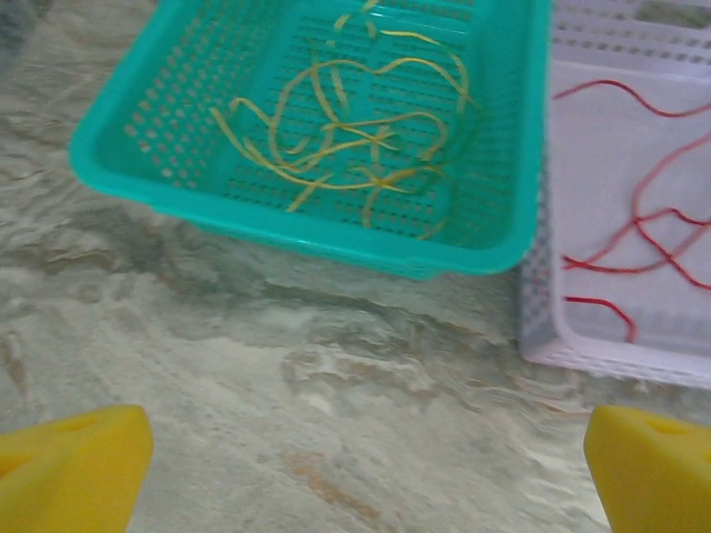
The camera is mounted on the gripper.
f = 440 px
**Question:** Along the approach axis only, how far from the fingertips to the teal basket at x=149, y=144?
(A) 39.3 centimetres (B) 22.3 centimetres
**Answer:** B

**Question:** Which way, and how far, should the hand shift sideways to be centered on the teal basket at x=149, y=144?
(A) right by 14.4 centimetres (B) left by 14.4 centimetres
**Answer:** B

